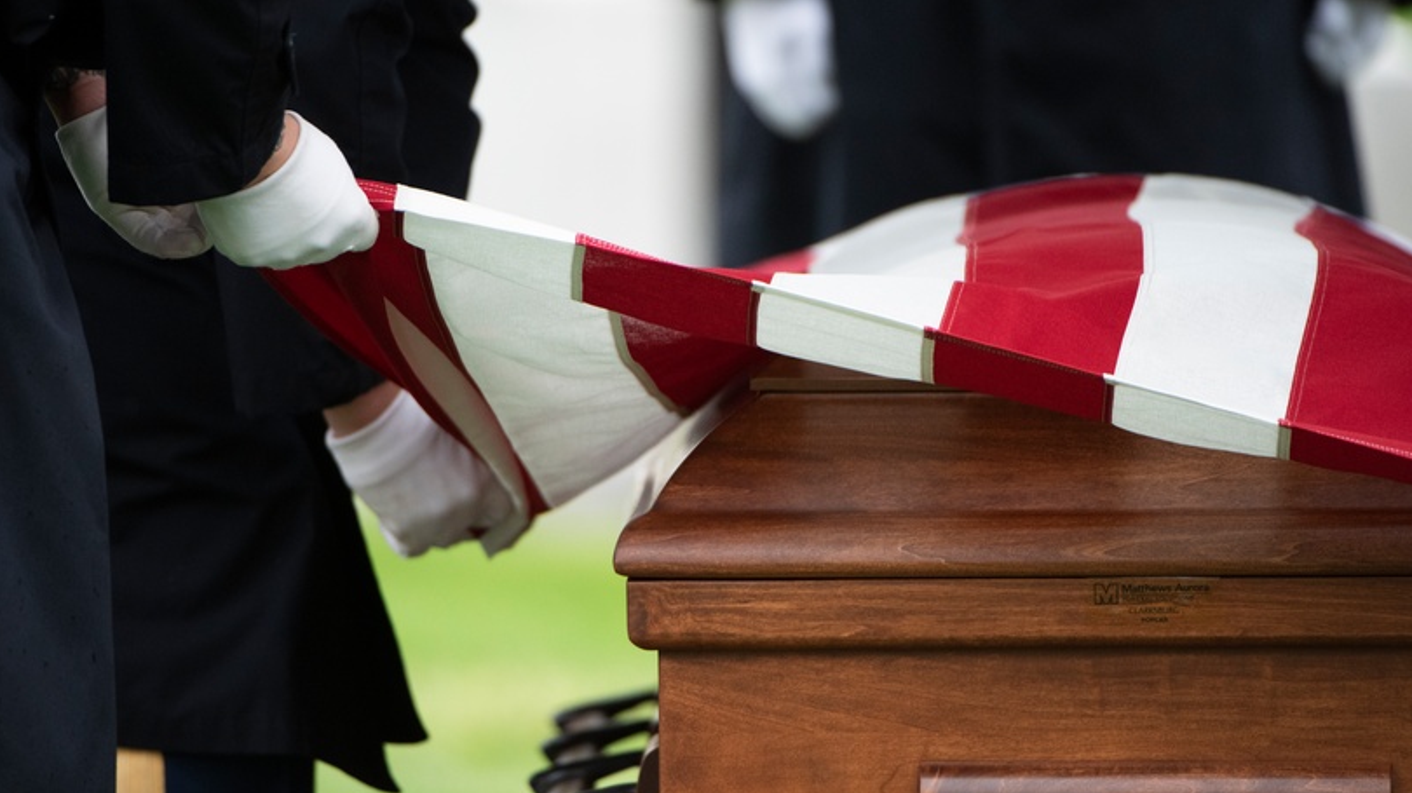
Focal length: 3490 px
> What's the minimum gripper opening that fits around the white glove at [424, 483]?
Roughly 0.3 ft.
